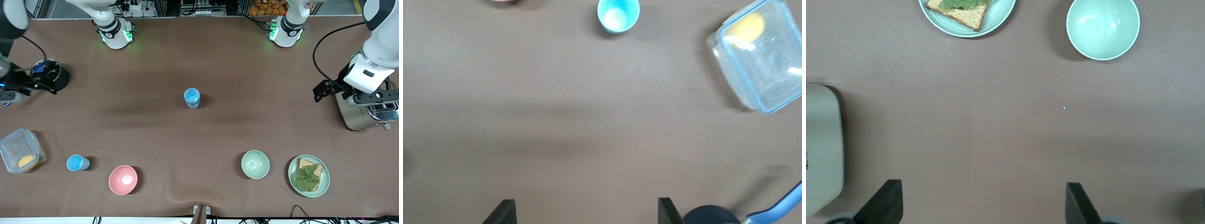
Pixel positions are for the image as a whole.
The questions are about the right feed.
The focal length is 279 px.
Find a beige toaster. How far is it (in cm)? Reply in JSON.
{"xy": [809, 143], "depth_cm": 48.2}
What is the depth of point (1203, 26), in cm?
55.8
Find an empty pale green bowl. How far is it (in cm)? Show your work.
Location: (1103, 24)
Opposite edges: (1066, 23), (1139, 23)
Apparent size = 1139 - 1066 = 73 px
Physical size ~ 13.6 cm
Distance = focal length * physical size / apparent size = 279 * 13.6 / 73 = 52.0 cm
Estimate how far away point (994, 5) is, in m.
0.556
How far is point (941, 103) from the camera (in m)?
0.583
